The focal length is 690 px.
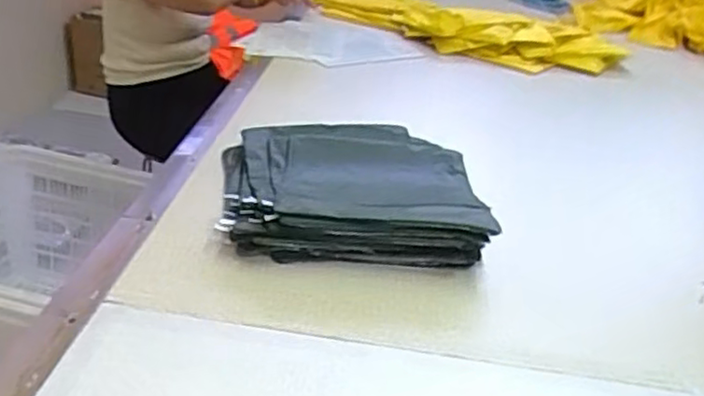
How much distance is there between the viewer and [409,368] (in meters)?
0.662

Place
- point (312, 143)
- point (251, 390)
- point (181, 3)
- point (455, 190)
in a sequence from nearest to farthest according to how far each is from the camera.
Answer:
point (251, 390) < point (455, 190) < point (312, 143) < point (181, 3)

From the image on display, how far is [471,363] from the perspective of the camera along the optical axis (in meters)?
0.683

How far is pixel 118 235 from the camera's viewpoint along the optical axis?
2.629 ft

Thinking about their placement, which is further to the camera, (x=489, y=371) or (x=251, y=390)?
(x=489, y=371)

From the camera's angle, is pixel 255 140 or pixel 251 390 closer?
pixel 251 390

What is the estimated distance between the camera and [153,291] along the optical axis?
73.5cm

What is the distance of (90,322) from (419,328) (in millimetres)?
328

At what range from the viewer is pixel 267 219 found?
2.592ft

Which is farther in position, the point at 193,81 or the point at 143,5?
the point at 193,81

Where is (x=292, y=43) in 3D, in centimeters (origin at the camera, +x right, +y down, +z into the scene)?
(-13.8, -35.9, 159.7)

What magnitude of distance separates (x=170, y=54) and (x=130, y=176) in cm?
33.0

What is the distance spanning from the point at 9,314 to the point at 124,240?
634mm

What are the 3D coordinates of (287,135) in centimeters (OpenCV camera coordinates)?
(-9.8, -9.4, 104.0)

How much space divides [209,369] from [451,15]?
4.350 feet

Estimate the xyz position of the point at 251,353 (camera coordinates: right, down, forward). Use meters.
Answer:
(-0.096, 0.148, 0.656)

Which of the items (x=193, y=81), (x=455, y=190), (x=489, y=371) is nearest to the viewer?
(x=489, y=371)

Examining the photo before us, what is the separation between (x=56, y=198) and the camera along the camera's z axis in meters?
1.848

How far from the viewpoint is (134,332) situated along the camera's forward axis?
66.6cm

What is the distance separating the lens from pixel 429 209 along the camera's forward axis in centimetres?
86.6

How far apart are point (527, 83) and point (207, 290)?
101.9 centimetres

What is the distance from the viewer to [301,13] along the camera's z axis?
1819 millimetres

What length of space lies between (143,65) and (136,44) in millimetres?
57
